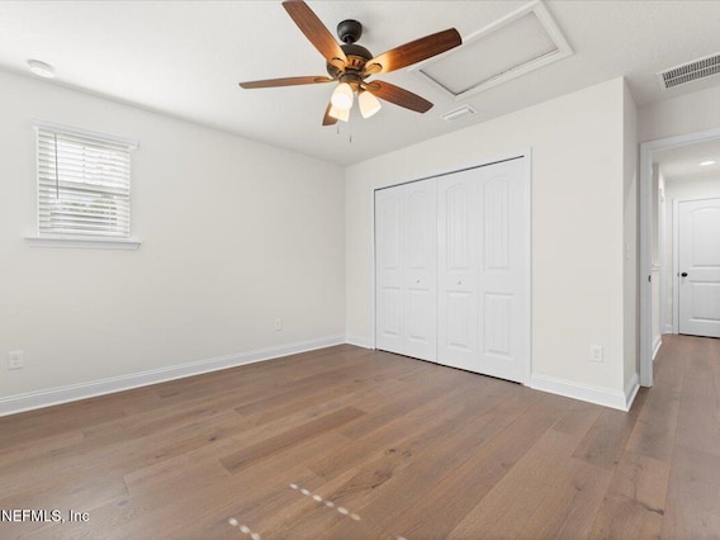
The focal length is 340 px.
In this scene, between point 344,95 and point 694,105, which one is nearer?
point 344,95

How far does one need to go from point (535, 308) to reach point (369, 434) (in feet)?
6.27

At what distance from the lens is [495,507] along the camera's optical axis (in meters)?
1.55

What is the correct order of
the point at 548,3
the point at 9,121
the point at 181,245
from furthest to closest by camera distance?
the point at 181,245 → the point at 9,121 → the point at 548,3

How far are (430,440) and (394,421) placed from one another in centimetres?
32

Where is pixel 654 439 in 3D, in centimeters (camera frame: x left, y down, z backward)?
(-186, 107, -215)

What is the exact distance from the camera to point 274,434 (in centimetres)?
223

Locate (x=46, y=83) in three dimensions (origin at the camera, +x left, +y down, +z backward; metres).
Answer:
(2.50, -1.49, -2.65)

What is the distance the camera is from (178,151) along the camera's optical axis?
3.36 metres

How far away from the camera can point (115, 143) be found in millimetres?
2975

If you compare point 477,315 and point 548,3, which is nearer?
point 548,3

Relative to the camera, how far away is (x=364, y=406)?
2.67m

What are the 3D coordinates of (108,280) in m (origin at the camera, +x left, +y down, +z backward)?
(2.23, 0.10, -2.95)

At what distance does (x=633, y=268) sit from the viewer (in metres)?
2.95

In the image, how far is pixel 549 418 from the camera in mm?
2444

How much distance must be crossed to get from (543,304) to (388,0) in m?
2.62

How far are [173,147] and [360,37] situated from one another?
2236mm

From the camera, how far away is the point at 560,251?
2949mm

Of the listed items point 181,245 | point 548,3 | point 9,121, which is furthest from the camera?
point 181,245

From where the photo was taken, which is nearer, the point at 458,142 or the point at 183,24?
the point at 183,24

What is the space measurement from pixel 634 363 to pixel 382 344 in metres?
2.63

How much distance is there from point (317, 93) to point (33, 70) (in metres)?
2.07

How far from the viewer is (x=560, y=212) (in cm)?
295
